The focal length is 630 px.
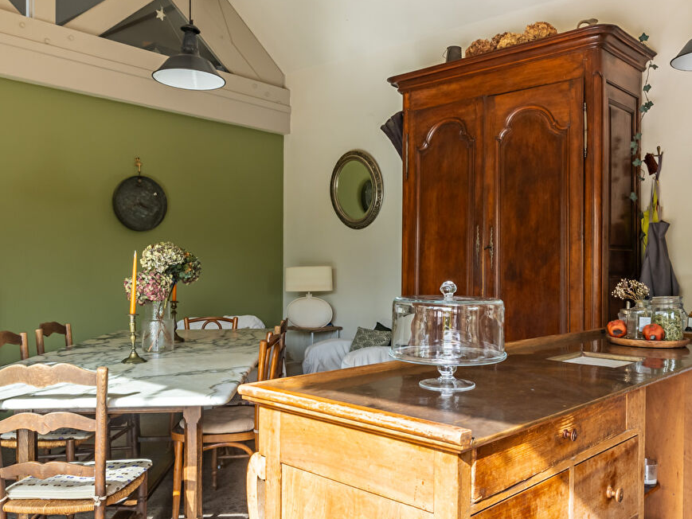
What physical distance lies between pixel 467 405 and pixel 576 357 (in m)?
0.90

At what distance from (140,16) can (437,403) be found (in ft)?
16.4

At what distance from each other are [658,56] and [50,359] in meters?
3.94

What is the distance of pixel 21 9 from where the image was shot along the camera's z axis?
461 cm

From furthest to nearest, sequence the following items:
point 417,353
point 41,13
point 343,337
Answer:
point 343,337, point 41,13, point 417,353

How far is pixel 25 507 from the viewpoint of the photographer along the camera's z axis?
2.01 metres

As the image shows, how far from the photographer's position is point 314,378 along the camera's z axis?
5.09 ft

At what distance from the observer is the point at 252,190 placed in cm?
610

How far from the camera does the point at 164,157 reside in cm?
546

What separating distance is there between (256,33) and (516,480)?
5.65m

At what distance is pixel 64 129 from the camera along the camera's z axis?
4872mm

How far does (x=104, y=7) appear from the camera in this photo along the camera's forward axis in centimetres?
503

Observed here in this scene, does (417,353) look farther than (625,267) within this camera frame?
No

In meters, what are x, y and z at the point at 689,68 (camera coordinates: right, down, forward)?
(1.65, -0.92, 2.99)

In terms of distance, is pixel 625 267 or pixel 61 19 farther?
pixel 61 19

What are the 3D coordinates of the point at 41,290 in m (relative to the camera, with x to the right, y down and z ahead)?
(-2.27, 0.23, 4.74)

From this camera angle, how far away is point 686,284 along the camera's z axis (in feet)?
12.6

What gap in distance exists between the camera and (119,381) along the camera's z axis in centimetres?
249

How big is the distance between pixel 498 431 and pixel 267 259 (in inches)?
206

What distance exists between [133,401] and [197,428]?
397 mm

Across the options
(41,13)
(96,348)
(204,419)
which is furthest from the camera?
(41,13)

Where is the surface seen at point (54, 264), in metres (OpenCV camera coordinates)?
(-2.21, 0.04, 4.82)
